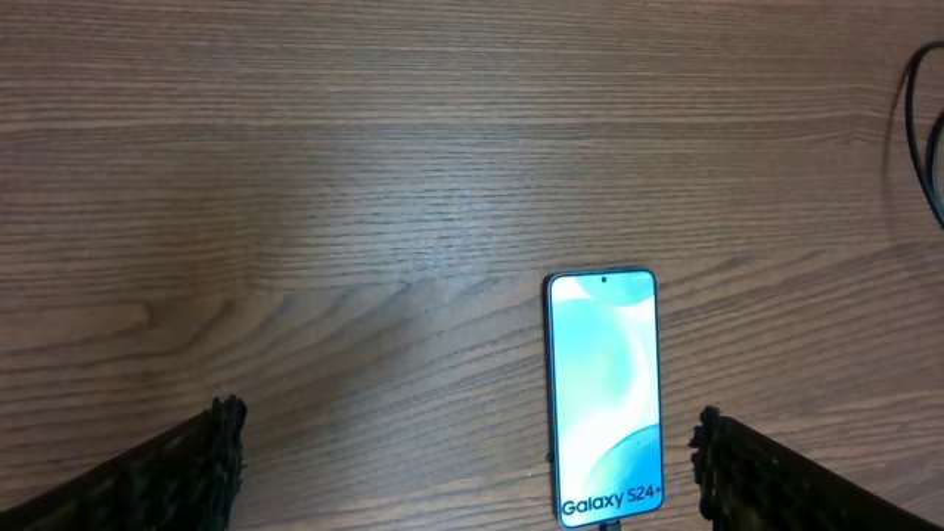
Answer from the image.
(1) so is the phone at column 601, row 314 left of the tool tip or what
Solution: no
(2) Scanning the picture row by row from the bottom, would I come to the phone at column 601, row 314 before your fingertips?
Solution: no
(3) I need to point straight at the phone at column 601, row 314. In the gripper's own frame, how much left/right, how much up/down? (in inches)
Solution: right: 3.1 inches, down: 3.4 inches
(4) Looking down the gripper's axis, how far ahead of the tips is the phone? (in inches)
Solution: ~7.2 inches
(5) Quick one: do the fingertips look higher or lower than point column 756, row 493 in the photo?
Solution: higher
